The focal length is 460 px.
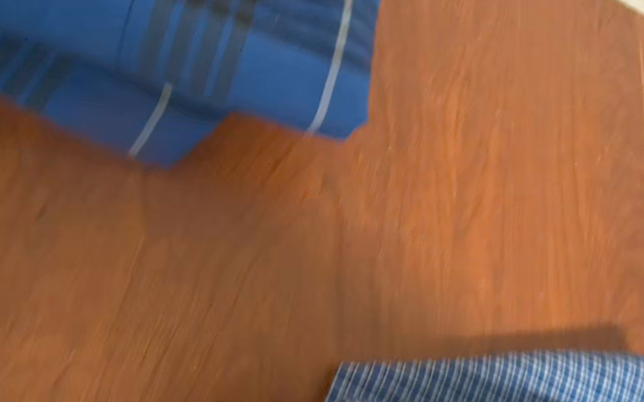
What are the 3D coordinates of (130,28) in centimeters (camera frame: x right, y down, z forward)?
(-6.6, -5.8, 17.2)

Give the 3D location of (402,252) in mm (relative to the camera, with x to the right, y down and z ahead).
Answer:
(47, 27, 260)

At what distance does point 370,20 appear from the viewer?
0.195 metres

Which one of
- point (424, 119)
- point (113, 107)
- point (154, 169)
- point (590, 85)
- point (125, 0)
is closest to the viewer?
point (125, 0)

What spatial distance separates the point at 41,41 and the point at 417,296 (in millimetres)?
199

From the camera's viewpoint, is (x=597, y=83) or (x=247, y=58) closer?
(x=247, y=58)

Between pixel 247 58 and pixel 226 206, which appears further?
pixel 226 206

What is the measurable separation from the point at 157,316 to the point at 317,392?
0.266 ft

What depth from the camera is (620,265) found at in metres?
0.297

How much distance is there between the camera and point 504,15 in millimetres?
330

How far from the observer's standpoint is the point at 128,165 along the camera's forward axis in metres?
0.238

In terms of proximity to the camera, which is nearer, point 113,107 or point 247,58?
point 247,58

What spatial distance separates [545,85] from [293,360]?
25.5 cm

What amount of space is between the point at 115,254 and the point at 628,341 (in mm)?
308

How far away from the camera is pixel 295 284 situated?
24.2 cm

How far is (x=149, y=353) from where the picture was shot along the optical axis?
0.220 meters

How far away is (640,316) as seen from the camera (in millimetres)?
290

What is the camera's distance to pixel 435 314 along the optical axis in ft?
0.837

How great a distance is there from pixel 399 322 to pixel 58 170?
17.8cm

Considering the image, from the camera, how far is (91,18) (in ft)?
0.557

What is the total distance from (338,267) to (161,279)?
0.084 m

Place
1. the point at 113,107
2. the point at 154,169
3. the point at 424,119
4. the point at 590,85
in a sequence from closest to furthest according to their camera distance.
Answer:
the point at 113,107, the point at 154,169, the point at 424,119, the point at 590,85

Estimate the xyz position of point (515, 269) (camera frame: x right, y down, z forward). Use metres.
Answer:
(0.122, 0.040, 0.275)
